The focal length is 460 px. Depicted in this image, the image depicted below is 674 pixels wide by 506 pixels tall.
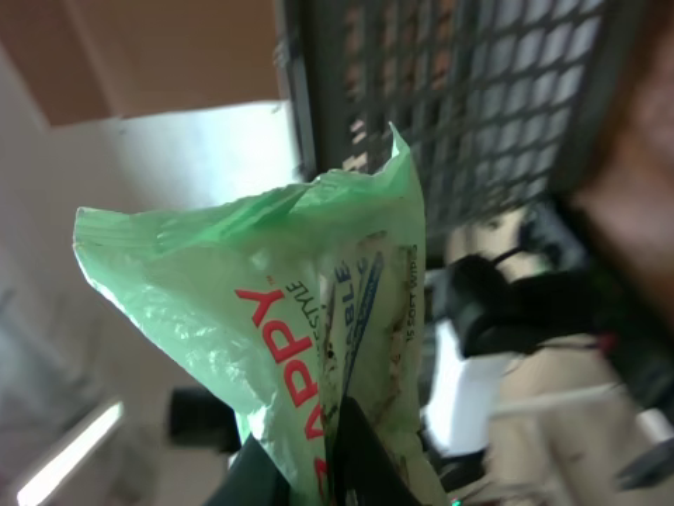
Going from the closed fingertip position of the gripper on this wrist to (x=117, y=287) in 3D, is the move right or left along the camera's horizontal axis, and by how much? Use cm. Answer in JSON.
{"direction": "left", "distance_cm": 3.0}

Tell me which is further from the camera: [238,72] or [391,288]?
[238,72]

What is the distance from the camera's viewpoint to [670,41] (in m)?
0.34

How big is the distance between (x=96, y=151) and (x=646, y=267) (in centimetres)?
252.5

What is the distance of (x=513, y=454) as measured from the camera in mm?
2677

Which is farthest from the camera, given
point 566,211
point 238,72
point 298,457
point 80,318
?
point 80,318

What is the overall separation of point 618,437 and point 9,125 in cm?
297.4

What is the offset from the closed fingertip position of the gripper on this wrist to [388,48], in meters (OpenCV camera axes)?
(0.039, -0.171, 0.211)

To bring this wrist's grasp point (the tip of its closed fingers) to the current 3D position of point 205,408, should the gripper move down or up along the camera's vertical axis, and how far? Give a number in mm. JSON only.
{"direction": "down", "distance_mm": 119}

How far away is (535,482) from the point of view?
8.024ft

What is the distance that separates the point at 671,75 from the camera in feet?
1.11

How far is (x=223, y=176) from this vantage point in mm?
2620

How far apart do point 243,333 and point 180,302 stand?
0.037ft

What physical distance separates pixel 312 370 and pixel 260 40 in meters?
0.82

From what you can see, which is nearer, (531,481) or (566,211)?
(566,211)

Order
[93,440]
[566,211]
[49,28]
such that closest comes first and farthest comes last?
[566,211] < [49,28] < [93,440]

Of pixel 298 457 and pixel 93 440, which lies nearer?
pixel 298 457

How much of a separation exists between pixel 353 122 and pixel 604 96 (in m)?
0.23

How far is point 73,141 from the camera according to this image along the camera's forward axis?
89.14 inches

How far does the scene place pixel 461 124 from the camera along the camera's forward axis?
369 millimetres

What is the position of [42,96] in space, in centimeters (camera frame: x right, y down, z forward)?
(-49.6, -26.4, 73.8)

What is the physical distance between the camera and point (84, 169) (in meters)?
2.37

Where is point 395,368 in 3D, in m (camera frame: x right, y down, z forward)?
(0.013, 0.026, 0.102)

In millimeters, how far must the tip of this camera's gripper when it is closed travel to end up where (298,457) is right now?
28

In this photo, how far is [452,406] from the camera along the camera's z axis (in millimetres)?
460

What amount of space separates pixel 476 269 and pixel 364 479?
362 mm

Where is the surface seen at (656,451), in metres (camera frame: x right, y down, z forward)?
(0.251, 0.156, 0.367)
